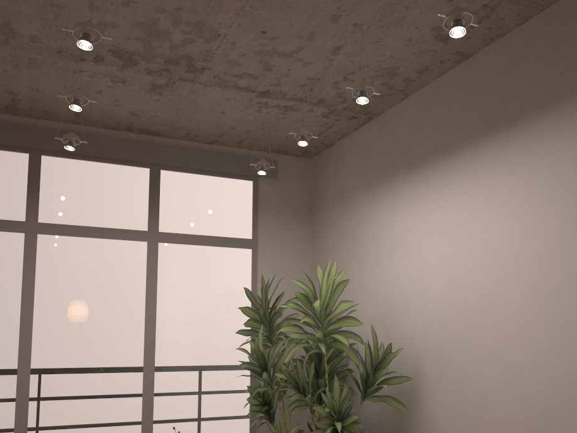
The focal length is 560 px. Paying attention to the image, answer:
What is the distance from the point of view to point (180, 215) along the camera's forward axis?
529 centimetres

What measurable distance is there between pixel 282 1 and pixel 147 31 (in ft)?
2.92

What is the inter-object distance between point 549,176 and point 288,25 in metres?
1.74

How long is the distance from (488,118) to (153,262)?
3.08 m

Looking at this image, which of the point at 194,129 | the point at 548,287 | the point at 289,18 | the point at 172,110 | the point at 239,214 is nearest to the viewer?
the point at 548,287

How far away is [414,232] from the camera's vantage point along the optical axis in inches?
165

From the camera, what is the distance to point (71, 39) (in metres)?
3.65

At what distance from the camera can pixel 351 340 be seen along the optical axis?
486 cm

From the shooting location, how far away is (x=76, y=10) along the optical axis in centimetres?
333

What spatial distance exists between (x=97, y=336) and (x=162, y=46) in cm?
253

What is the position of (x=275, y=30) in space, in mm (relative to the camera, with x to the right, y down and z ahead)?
(-76, -1120, 3531)

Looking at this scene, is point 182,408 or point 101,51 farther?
point 182,408

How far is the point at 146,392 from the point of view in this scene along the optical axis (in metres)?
4.84

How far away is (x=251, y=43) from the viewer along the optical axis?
3.68m

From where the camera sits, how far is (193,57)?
3.87 meters

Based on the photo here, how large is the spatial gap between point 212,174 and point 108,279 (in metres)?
1.41

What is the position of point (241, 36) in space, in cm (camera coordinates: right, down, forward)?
(-29, -111, 360)

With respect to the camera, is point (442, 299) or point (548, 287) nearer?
point (548, 287)

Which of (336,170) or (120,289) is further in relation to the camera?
(336,170)

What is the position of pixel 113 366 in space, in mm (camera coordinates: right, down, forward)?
(-1538, 1311, 4781)

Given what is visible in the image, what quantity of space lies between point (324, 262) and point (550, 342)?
275 cm

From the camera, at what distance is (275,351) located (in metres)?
4.58

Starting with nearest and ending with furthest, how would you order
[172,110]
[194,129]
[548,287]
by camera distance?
[548,287]
[172,110]
[194,129]
